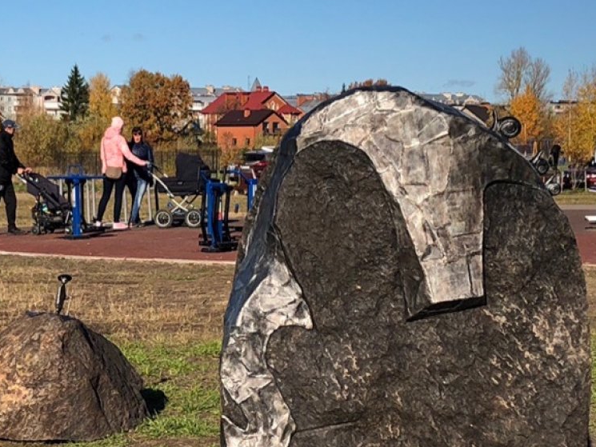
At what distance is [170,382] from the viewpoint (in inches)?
369

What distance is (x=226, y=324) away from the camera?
5.58 metres

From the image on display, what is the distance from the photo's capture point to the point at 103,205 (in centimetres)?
2371

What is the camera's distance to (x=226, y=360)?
5.49 m

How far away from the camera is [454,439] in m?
5.52

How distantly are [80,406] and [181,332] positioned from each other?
4090mm

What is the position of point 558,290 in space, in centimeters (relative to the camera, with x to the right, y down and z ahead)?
(109, 28, 553)

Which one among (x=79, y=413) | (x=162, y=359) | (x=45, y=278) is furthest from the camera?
(x=45, y=278)

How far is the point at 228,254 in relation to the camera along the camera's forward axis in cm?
1902

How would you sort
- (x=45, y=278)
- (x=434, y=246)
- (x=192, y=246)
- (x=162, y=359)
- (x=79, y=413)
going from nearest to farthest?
1. (x=434, y=246)
2. (x=79, y=413)
3. (x=162, y=359)
4. (x=45, y=278)
5. (x=192, y=246)

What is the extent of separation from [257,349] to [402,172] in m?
0.95

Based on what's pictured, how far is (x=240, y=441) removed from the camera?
18.0 ft

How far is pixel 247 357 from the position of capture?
18.0ft

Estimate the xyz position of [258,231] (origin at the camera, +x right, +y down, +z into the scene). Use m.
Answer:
(-0.17, 0.04, 5.83)

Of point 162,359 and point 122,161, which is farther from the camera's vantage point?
point 122,161

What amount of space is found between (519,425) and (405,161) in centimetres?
121

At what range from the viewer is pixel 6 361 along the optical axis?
300 inches

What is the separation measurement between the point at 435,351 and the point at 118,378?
2.99m

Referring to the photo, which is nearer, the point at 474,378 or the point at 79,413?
the point at 474,378

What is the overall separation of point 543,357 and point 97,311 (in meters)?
8.04

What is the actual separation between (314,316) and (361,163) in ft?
2.21

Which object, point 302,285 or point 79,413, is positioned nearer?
point 302,285

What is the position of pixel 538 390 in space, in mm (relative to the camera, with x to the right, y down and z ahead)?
(1010, 702, 5533)
